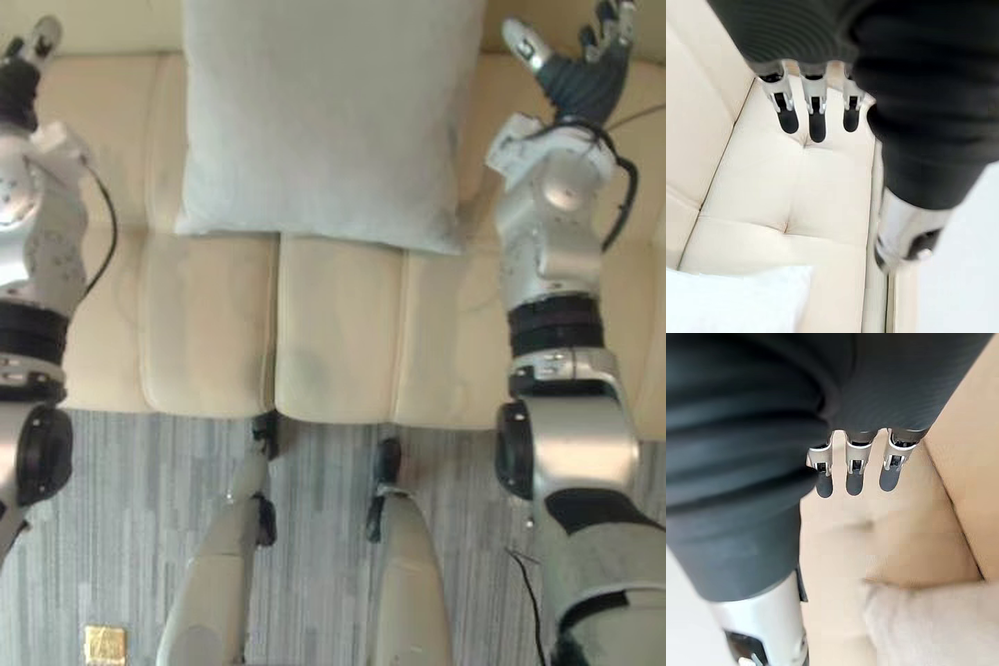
### does the cushion located at (954, 617) exceed 70 cm in distance from the camera
(Y/N)
N

### How far is the point at (807, 488) from me, looking through this camera?
About 6.5 cm

### Is the point at (733, 617) further back in the scene than the point at (733, 381)? (Y/N)
Y

### The point at (970, 627) is how far from the camera?
About 26.1 cm

### Judge whether the point at (762, 641) lies more than 3.7 cm away from the camera. (Y/N)
Y

### What's the distance from my viewpoint to the point at (855, 551)?
About 39.0 cm

